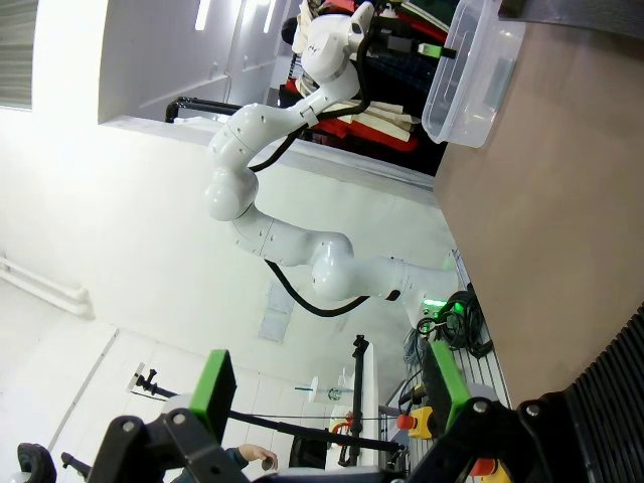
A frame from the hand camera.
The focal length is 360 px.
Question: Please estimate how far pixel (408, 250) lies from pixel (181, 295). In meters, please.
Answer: 1.65

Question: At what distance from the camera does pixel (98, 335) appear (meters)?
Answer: 2.73

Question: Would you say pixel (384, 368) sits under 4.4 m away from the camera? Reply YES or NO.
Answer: YES

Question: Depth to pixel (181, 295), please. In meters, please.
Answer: 2.54

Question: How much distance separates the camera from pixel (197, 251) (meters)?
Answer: 2.30

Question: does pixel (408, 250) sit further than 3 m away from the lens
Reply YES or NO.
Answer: NO

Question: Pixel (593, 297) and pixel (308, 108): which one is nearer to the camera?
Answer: pixel (593, 297)

